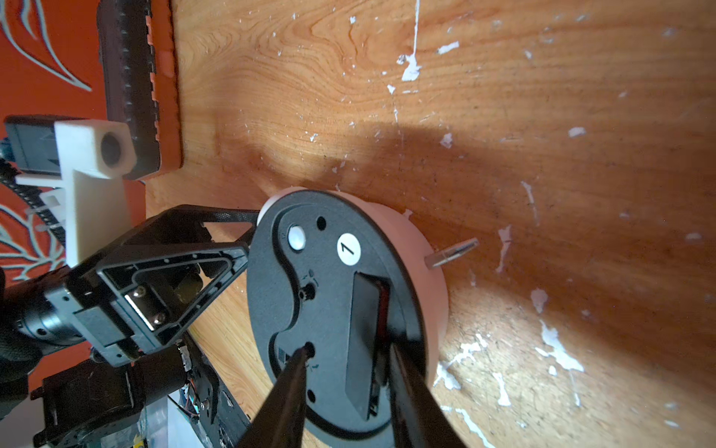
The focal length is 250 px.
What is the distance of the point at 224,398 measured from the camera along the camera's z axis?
33.9cm

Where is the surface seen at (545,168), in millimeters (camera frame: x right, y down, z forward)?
(82, -19, 105)

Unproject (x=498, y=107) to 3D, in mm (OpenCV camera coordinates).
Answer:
(68, -47, 115)

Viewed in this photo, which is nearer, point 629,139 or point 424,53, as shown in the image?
point 629,139

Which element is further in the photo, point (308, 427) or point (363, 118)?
point (363, 118)

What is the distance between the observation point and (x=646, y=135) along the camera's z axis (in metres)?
0.09

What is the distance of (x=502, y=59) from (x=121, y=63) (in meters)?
0.44

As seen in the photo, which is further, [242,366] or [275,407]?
[242,366]

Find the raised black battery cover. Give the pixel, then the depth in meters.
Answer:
(364, 334), 0.103 meters

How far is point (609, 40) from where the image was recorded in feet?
0.30

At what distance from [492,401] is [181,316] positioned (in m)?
0.19

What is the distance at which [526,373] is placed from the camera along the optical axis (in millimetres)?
115

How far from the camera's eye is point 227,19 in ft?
0.86

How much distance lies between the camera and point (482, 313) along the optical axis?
12.5 cm

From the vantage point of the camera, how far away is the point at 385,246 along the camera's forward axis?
0.10 metres

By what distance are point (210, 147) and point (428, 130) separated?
276 millimetres

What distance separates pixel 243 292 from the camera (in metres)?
0.28

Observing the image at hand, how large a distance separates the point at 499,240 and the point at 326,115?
134 mm
